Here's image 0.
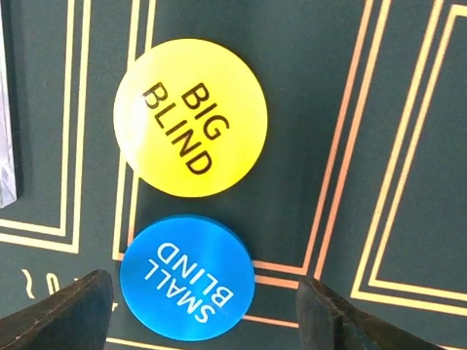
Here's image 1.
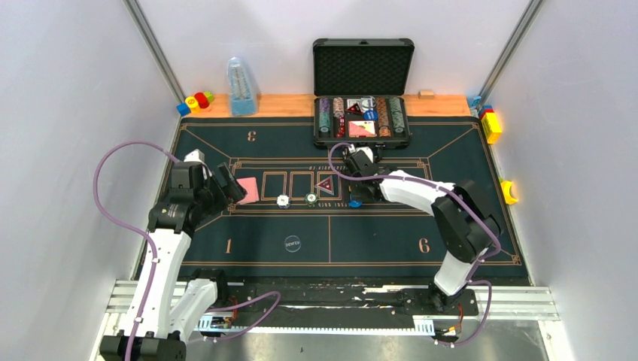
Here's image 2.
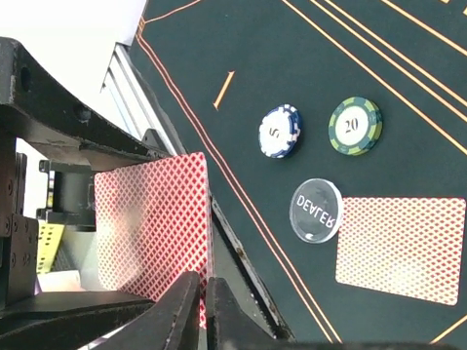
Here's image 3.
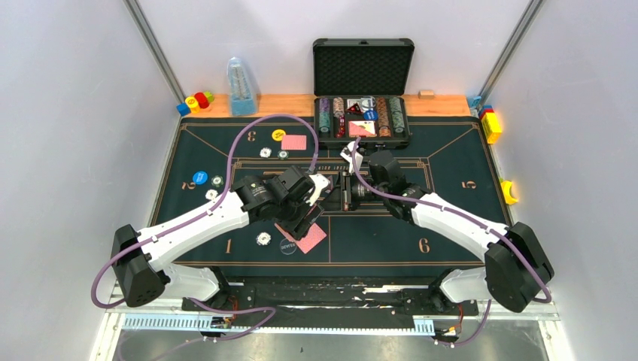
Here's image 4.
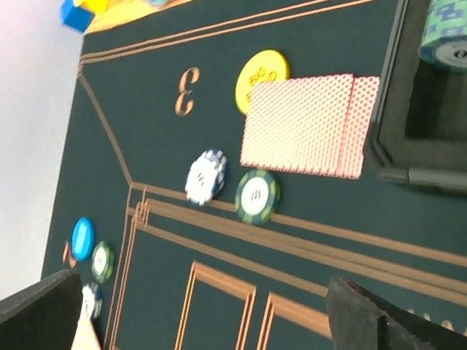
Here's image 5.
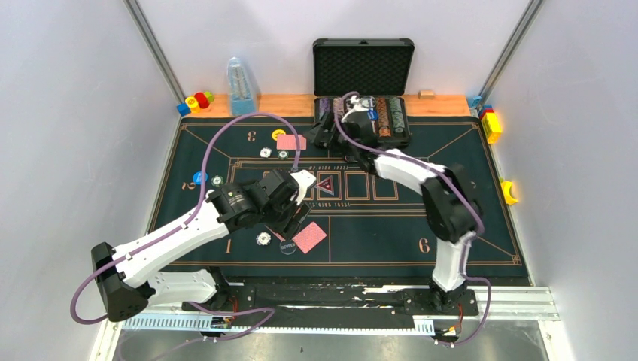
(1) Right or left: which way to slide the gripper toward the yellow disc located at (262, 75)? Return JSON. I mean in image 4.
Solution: {"value": "right"}
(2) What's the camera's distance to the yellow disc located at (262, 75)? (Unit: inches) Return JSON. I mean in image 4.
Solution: {"value_in": 13}
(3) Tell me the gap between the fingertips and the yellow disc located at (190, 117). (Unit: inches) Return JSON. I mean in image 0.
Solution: {"value_in": 2}
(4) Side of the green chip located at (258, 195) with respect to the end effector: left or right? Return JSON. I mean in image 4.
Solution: {"value": "right"}
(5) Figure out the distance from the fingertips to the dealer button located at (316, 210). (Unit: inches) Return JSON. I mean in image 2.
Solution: {"value_in": 8}
